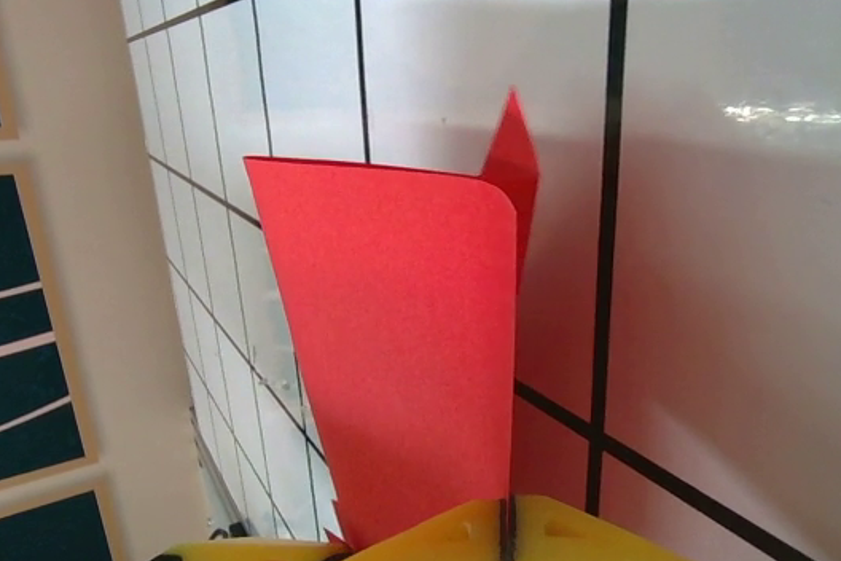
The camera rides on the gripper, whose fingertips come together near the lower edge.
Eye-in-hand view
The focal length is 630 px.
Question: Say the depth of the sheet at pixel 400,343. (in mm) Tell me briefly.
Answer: Roughly 117 millimeters from the viewpoint.

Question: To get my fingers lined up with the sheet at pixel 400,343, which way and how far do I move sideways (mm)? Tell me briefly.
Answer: 20 millimeters to the left, approximately.

